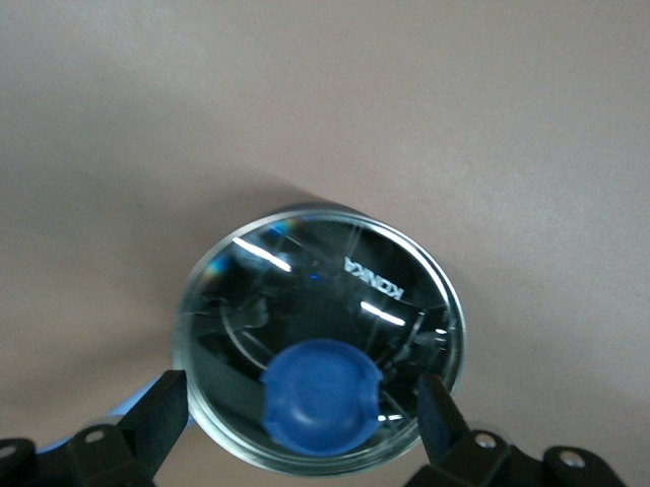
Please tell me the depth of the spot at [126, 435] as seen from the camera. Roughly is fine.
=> Somewhere near 11 cm.
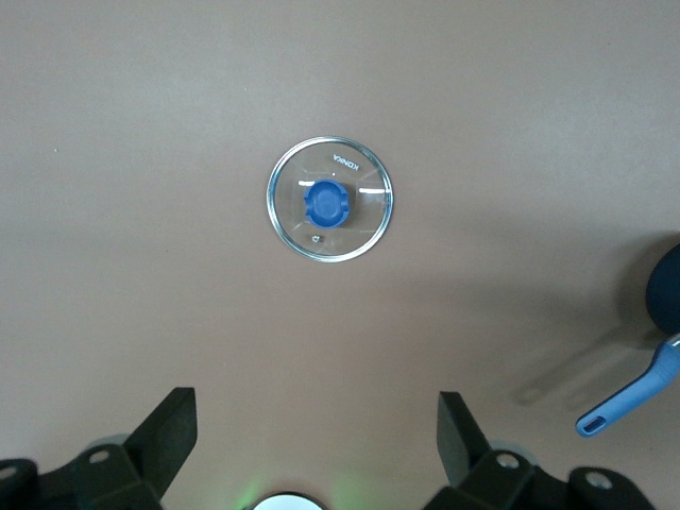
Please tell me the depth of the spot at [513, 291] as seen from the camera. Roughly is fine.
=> Somewhere near 59 cm.
